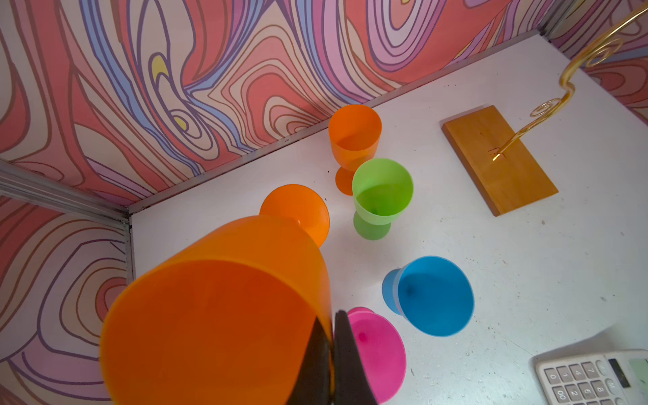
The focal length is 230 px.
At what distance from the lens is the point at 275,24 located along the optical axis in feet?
1.23

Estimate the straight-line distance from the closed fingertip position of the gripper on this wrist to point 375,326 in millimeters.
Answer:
216

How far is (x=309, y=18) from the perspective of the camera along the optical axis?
0.39m

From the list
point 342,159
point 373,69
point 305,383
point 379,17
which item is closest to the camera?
point 305,383

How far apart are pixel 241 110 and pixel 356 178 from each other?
1.001 feet

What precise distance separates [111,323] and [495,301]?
0.51 m

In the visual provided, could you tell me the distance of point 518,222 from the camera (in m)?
0.44

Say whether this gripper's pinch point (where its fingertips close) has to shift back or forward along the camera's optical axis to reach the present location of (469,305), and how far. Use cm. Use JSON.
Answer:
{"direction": "forward", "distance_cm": 16.2}

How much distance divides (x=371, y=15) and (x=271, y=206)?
407 millimetres

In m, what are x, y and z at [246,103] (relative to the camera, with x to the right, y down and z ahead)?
(-0.165, -0.185, 0.470)

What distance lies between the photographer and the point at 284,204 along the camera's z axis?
23.6 cm

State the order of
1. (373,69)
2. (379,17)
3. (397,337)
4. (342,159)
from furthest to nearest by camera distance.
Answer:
(373,69)
(379,17)
(342,159)
(397,337)

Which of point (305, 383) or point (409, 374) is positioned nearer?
point (305, 383)

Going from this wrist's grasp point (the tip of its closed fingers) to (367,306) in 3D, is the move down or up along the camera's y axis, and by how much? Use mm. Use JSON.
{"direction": "down", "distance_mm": 134}

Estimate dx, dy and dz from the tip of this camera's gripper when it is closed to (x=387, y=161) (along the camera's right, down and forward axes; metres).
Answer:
(0.090, -0.101, 0.233)

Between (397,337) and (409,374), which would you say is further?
(409,374)

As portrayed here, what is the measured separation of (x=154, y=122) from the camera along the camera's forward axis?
424mm

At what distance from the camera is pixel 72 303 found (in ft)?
1.34

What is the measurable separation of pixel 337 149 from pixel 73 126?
439 mm

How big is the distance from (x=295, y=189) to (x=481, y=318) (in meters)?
0.39

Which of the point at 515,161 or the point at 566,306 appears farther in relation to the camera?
the point at 515,161

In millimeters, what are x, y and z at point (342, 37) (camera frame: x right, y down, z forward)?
(31, -293, 437)

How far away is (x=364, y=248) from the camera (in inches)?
17.73

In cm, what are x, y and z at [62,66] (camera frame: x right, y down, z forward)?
(-36.4, -17.0, 31.1)

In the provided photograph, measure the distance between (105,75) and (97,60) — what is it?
0.80 inches

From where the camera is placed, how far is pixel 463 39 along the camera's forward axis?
558mm

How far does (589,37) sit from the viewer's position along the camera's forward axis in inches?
22.00
